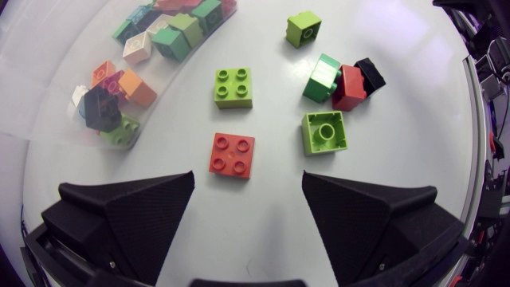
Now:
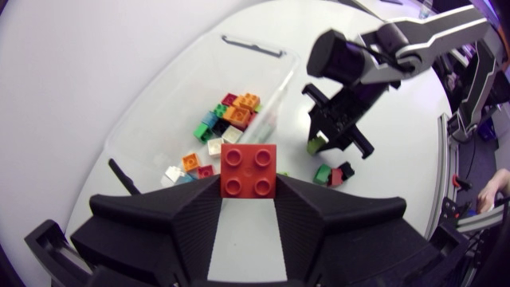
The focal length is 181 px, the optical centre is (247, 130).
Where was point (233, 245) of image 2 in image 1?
hidden
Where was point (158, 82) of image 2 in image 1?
out of view
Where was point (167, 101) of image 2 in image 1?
out of view
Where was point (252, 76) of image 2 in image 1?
out of view
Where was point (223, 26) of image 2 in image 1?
out of view
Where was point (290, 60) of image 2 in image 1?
out of view
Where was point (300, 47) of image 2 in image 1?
out of view
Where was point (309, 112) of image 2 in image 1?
out of view
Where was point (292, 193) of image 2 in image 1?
on the gripper
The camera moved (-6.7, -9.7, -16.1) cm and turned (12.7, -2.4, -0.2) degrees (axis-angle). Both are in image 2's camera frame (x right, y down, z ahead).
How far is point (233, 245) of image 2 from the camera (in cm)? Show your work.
In image 1: hidden, so can't triangulate
Estimated depth ≈ 28.4 cm
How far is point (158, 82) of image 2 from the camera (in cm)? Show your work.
In image 1: out of view, so can't triangulate
Estimated depth ≈ 25.6 cm
